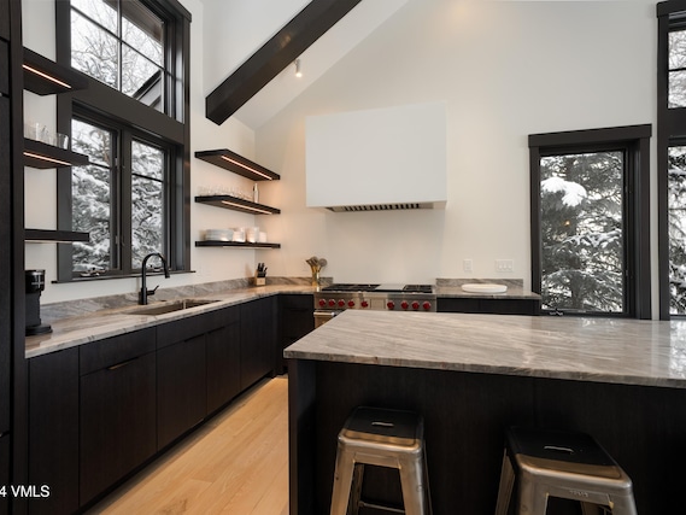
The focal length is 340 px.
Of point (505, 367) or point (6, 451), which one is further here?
point (6, 451)

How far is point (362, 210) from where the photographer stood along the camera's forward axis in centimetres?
369

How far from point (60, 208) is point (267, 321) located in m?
1.76

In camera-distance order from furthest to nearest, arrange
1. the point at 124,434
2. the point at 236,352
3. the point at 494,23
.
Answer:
the point at 494,23 > the point at 236,352 > the point at 124,434

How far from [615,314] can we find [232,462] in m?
3.47

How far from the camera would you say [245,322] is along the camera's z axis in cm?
287

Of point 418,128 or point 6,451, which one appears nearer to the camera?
point 6,451

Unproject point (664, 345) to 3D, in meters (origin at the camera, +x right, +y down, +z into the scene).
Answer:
(1.16, 0.32, 1.22)

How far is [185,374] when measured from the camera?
2161mm

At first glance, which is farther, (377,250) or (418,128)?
(377,250)

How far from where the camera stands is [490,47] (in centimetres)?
340

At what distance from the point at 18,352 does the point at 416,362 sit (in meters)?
1.42

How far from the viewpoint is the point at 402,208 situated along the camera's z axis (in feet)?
11.8

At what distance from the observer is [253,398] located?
9.60ft

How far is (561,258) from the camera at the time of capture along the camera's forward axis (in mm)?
3297

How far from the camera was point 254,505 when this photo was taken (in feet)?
5.52

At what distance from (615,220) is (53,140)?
13.9 feet

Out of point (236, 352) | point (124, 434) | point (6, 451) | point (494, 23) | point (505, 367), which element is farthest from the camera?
point (494, 23)

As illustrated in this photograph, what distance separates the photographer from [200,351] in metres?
2.31

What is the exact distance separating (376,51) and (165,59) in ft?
6.80

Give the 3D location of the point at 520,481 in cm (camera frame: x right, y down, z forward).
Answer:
(50, 63, 97)

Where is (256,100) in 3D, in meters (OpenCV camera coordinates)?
(-0.91, -1.66, 3.66)

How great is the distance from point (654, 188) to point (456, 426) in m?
3.13
